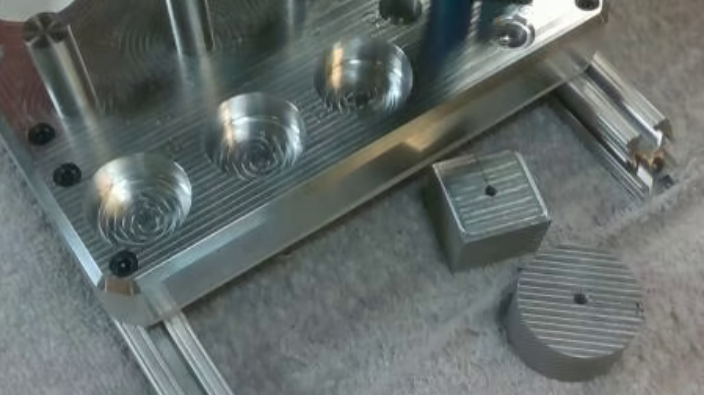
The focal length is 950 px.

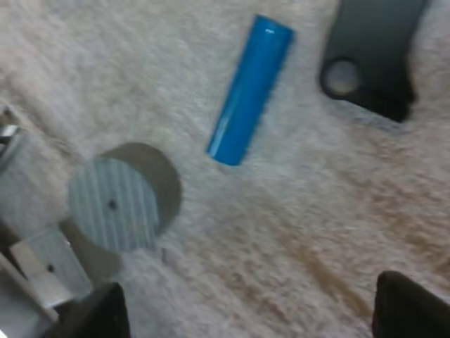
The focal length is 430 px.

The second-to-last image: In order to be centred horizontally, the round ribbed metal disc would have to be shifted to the left.
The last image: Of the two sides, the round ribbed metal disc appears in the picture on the left.
